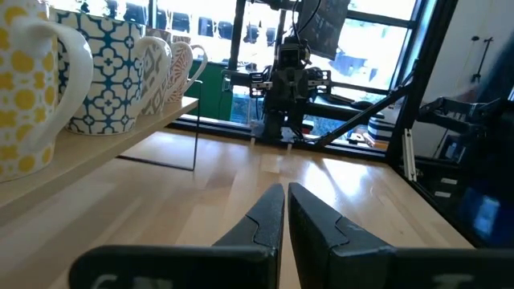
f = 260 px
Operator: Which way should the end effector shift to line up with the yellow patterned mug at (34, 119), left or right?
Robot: left
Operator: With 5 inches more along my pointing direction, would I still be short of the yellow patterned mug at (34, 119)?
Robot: no
